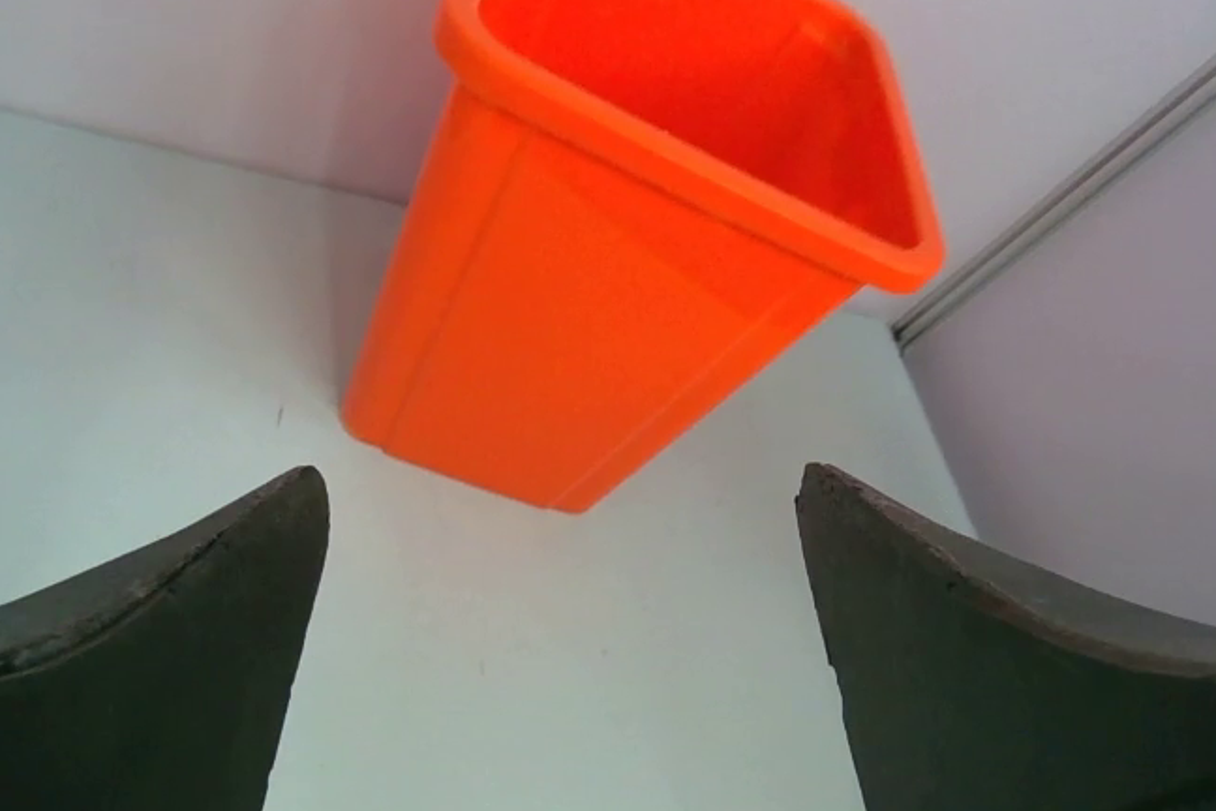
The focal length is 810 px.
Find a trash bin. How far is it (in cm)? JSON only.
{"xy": [668, 198], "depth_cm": 40.5}
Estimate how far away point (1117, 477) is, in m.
0.876
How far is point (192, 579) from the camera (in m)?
0.096
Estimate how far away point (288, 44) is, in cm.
66.7
